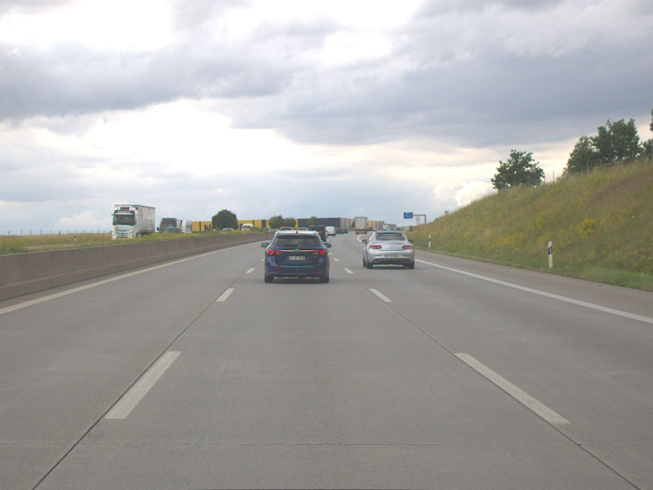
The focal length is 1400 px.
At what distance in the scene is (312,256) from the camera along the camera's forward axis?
36.2 metres

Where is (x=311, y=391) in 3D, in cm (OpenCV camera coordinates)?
(-14, 133, 1277)

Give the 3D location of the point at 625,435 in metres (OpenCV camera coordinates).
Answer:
(2.18, 1.38, 10.26)

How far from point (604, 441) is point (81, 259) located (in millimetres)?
29054

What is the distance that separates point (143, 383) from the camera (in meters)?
13.4

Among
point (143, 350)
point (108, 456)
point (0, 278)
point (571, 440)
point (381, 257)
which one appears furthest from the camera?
point (381, 257)

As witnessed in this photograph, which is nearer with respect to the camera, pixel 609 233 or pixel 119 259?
pixel 119 259

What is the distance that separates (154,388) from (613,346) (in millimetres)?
7334

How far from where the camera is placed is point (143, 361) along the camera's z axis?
15607 mm

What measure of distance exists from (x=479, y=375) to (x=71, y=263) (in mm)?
23133

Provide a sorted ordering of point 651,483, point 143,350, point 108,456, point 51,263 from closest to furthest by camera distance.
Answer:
point 651,483 < point 108,456 < point 143,350 < point 51,263

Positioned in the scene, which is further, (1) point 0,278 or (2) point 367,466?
(1) point 0,278

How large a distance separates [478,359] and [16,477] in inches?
332

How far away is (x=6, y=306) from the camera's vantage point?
84.9ft

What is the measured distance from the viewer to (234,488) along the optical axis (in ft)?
26.8

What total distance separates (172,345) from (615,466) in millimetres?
9555

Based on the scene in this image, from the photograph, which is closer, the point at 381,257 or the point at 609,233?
the point at 381,257

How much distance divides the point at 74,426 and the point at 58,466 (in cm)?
172

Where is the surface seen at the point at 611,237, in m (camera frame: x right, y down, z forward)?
(12.69, -0.31, 62.36)

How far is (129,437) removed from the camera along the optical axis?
9.97 metres

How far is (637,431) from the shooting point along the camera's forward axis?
34.3ft

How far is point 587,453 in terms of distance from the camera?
9.45m

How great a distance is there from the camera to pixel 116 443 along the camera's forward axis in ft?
32.0
